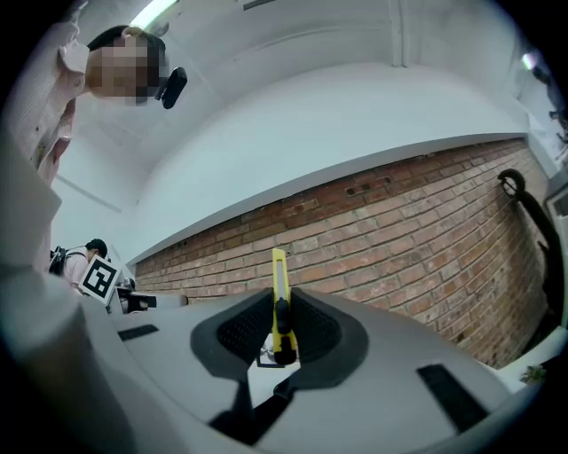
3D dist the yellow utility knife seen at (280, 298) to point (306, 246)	0.44 metres
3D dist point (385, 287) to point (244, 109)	1.65 metres
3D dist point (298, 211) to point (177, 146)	2.13 metres
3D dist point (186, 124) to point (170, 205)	1.44 metres
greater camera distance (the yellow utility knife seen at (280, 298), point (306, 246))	point (306, 246)
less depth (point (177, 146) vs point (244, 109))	point (244, 109)
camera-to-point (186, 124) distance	1.34 metres
